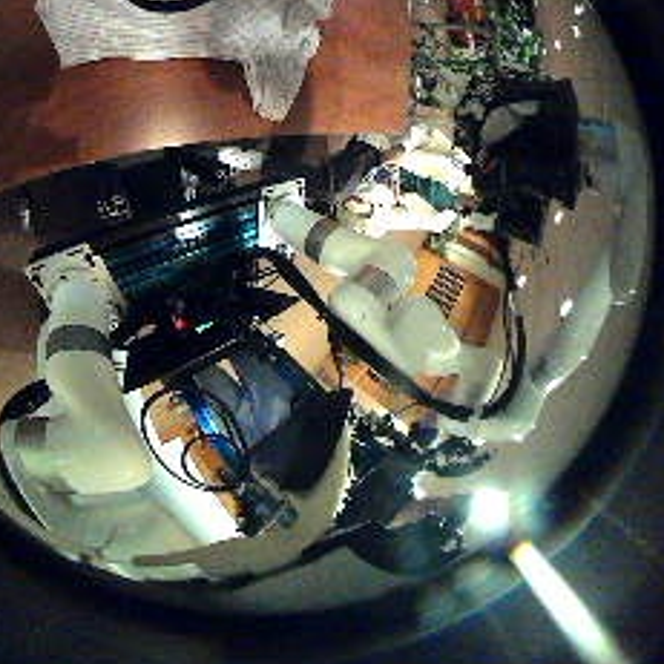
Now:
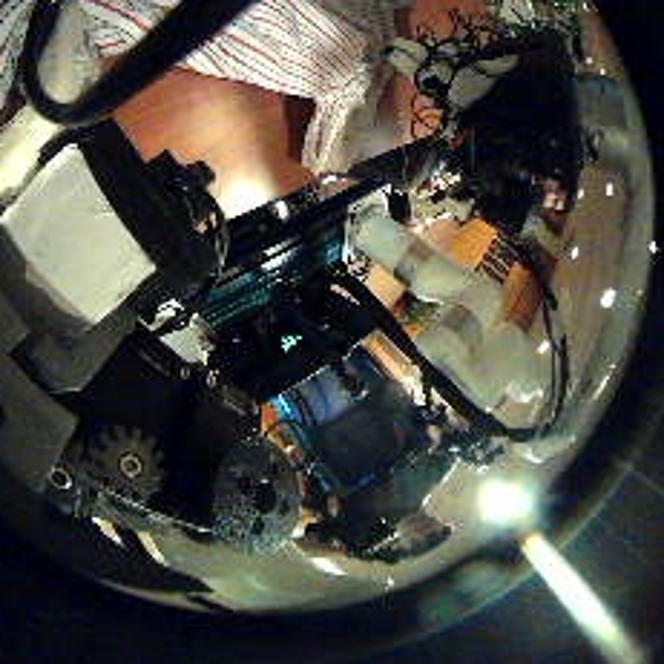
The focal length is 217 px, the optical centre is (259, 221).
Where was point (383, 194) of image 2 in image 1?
[297, 185]
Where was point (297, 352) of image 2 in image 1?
[209, 333]
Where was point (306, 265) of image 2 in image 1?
[218, 245]
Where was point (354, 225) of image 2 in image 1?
[268, 209]
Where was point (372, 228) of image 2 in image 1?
[284, 212]
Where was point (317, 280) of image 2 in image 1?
[231, 260]
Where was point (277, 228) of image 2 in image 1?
[187, 199]
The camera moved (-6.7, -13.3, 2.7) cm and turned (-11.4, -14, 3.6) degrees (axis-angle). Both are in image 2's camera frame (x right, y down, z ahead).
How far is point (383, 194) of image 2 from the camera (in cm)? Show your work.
Match in image 1: (297, 185)
Lens distortion: too large to triangulate
Estimated depth ≈ 42.4 cm
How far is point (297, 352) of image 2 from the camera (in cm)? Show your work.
Match in image 1: (209, 333)
Lens distortion: too large to triangulate
Estimated depth ≈ 40.9 cm
